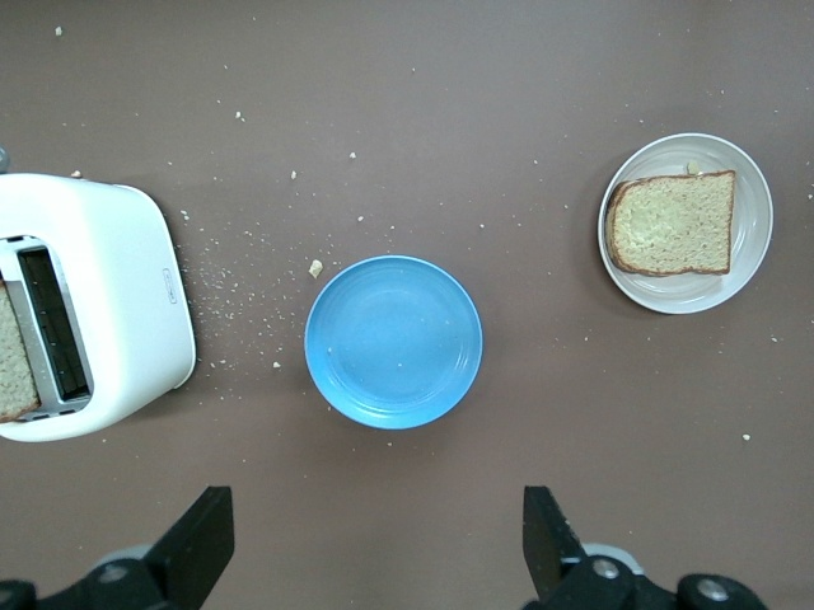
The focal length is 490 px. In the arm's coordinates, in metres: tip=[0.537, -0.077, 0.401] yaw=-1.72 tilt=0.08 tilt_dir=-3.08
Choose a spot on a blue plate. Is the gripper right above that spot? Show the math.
Blue plate: pixel (394, 337)
Going straight down, the gripper lands at: (396, 306)
Gap right in the image: about -0.003 m
Gap up in the image: about -0.037 m
Image right, in the arm's axes = (cos(yaw), sin(yaw)) = (cos(-1.72), sin(-1.72)) = (-0.149, -0.989)
Image up, in the arm's axes = (-sin(yaw), cos(yaw)) = (0.989, -0.149)
Move = gap right * image right + gap up * image up = -0.003 * (-0.149, -0.989) + (-0.037) * (0.989, -0.149) = (-0.036, 0.008) m
New position = tip + move = (0.537, -0.077) + (-0.036, 0.008) = (0.501, -0.069) m
Length of the move = sqrt((-0.036)^2 + 0.008^2) = 0.037 m
Lined up (within 0.02 m)? 0.037 >= 0.02, so no
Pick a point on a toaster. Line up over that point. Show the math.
Toaster: pixel (89, 266)
Going straight down, the gripper lands at: (396, 306)
Gap right in the image: about -0.246 m
Gap up in the image: about 0.062 m
Image right, in the arm's axes = (cos(yaw), sin(yaw)) = (cos(-1.72), sin(-1.72)) = (-0.149, -0.989)
Image up, in the arm's axes = (-sin(yaw), cos(yaw)) = (0.989, -0.149)
Move = gap right * image right + gap up * image up = -0.246 * (-0.149, -0.989) + 0.062 * (0.989, -0.149) = (0.098, 0.234) m
New position = tip + move = (0.537, -0.077) + (0.098, 0.234) = (0.635, 0.157) m
Length of the move = sqrt(0.098^2 + 0.234^2) = 0.254 m
Lined up already (within 0.02 m)? 0.254 >= 0.02, so no
